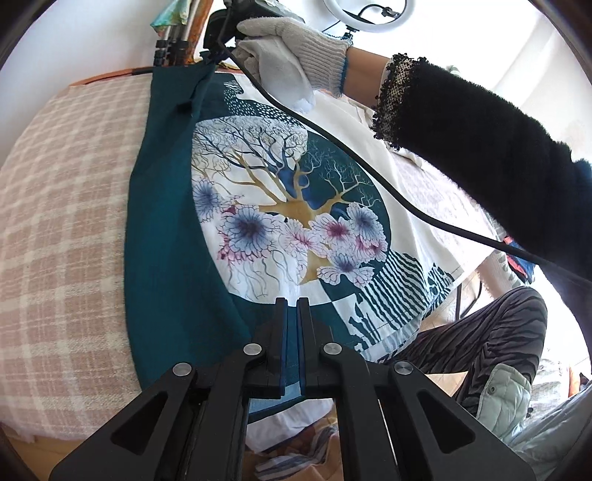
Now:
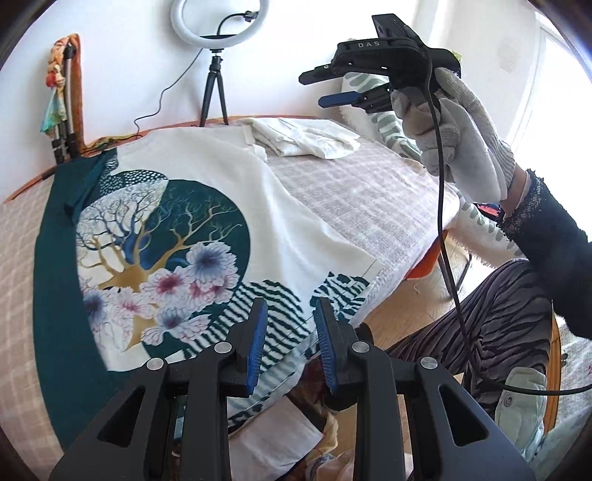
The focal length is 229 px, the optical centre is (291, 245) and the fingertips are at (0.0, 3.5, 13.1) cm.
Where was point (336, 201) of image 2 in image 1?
[432, 209]
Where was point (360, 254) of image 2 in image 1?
[451, 258]
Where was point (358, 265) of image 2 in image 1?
[449, 265]
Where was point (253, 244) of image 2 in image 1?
[391, 220]
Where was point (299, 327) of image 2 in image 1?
[426, 296]
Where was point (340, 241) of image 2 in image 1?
[440, 243]
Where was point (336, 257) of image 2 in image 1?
[438, 254]
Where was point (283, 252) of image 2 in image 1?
[414, 236]
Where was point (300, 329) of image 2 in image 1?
[427, 297]
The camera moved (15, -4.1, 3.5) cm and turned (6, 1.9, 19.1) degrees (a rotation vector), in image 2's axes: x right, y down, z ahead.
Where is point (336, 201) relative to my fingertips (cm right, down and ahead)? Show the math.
Match in image 1: (432, 209)
Lens distortion: too large to triangulate
Depth by eye ≈ 34.5 cm
Right of the camera ≈ 7.0 cm
Down from the camera ≈ -6.8 cm
From the fingertips = (right, down, depth) - fingertips = (7.0, -6.8, 34.5) - (0.0, 3.5, 13.1) = (7.0, -10.3, 21.4) cm
Between the fingers? no
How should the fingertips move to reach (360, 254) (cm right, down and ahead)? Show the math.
Match in image 1: (451, 258)
Lens distortion: too large to triangulate
Depth by eye ≈ 25.8 cm
Right of the camera ≈ 8.0 cm
Down from the camera ≈ 1.0 cm
From the fingertips = (right, down, depth) - fingertips = (8.0, 1.0, 25.8) - (0.0, 3.5, 13.1) = (8.0, -2.5, 12.7) cm
Between the fingers? no
